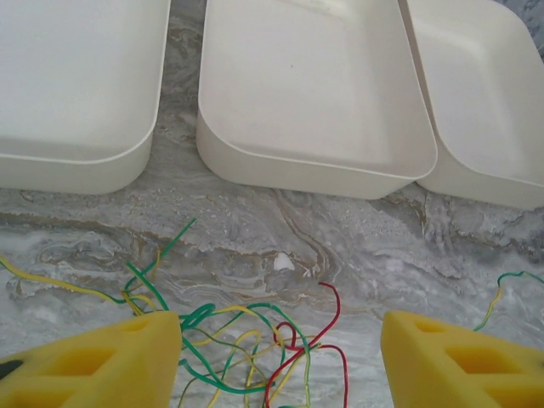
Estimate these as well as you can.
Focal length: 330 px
**Which one's further back, the spot at pixel <252, 265> or the spot at pixel <116, 161>?**
the spot at pixel <252, 265>

**Which one's further back, the spot at pixel <67, 191> or the spot at pixel <322, 255>?**
the spot at pixel <322, 255>

**Which one's further back, the spot at pixel <108, 107> or the spot at pixel <76, 229>?**
the spot at pixel <108, 107>

**Work out how far the spot at pixel <173, 240> is from the camera's viewpoint. (Unit: cm)**
Close to 30.5 centimetres.

**distance the spot at pixel <116, 161> and the spot at pixel <173, 240>
(Unit: cm)**
roughly 9.3 centimetres

**Give me the direct distance from the spot at pixel <67, 191> to the spot at pixel <252, 265>. (Unit: cm)**
Roughly 17.2 centimetres.

**Determine the distance from the spot at pixel <108, 107> to the spot at pixel <76, 229>. (Unit: cm)**
The distance is about 12.8 centimetres.

